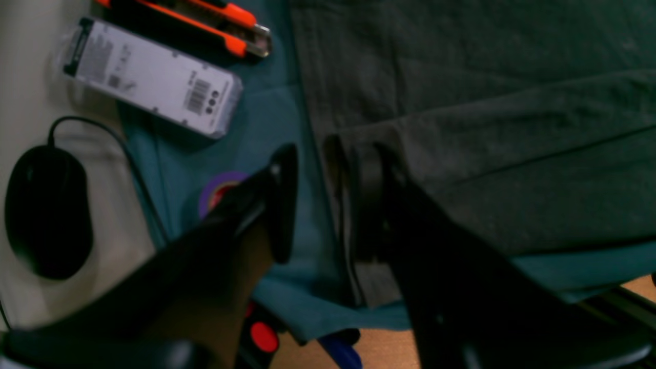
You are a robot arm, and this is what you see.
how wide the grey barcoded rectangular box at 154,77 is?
4.8 cm
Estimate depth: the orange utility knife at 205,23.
19.9 cm
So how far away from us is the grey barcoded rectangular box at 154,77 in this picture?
19.7 cm
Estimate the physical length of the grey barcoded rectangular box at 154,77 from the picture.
13.7 cm
